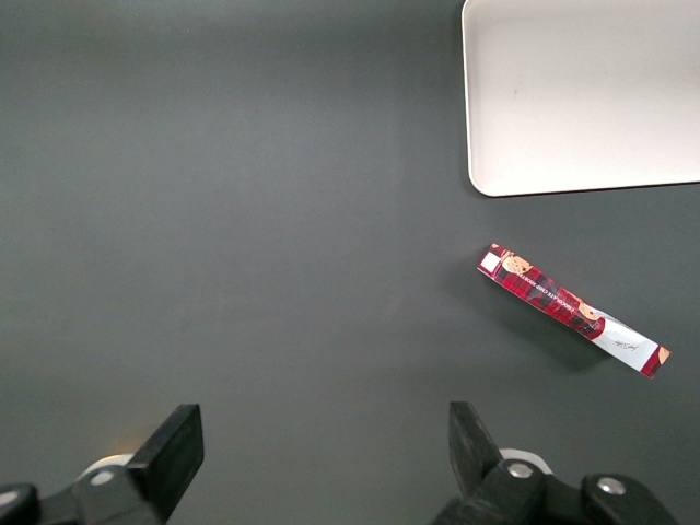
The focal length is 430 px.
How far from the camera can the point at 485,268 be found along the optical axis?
21.41 inches

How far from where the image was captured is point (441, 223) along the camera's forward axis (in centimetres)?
57.9

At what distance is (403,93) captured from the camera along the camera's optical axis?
22.13 inches

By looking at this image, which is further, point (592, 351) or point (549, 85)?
point (592, 351)

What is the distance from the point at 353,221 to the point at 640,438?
20.05 inches

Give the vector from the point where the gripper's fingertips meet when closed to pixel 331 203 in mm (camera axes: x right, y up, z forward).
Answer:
(-17, 141, 419)

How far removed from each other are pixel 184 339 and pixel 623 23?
2.383 feet

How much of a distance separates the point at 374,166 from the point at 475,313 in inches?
9.67

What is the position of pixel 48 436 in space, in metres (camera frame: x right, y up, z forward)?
(-0.463, -0.257, 0.642)

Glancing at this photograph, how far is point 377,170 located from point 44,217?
1.575 feet

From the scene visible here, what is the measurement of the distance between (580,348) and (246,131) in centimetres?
55.0

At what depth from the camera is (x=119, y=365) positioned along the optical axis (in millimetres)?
624

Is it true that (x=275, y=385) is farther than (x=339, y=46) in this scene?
Yes

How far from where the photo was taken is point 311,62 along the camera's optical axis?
0.563m

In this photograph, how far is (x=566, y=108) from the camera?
0.553m

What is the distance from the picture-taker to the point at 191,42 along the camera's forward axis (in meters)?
0.567

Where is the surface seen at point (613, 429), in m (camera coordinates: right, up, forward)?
(0.370, -0.229, 0.600)

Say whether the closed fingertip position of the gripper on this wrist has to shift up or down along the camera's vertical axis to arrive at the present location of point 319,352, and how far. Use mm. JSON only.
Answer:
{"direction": "down", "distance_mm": 68}

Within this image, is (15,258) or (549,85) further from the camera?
(15,258)

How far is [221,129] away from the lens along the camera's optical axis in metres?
0.578

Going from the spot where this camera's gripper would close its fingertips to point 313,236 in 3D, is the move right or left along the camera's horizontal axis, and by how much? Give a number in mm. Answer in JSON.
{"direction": "left", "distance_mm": 43}

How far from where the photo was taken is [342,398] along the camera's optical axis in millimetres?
614

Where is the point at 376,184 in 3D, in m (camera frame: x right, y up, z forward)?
(0.032, 0.114, 0.577)

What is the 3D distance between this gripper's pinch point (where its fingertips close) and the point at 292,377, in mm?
469

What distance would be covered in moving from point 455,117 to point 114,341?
1.901 feet
